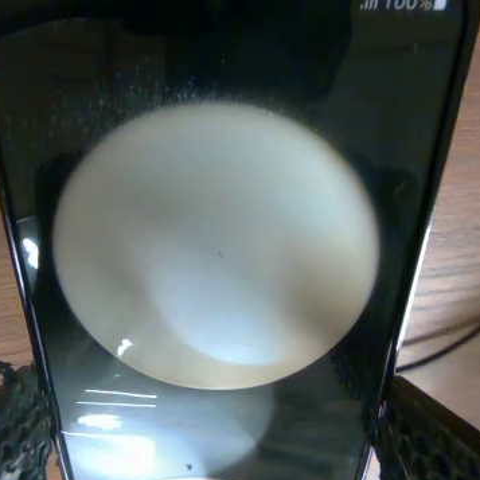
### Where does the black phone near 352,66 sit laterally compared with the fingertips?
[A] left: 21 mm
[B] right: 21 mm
[B] right: 21 mm

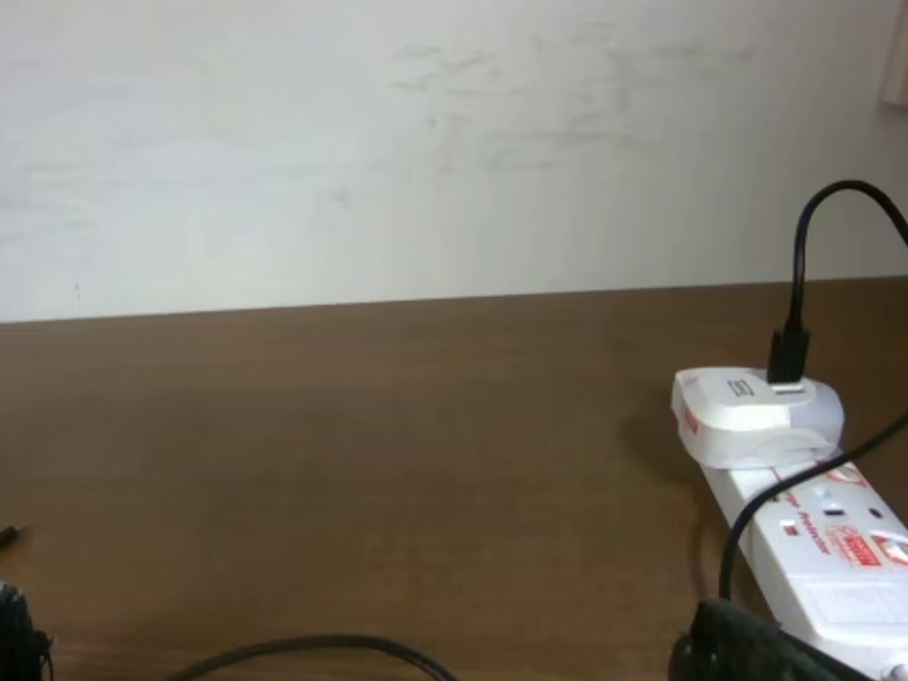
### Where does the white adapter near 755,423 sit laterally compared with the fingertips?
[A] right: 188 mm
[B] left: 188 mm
[A] right: 188 mm

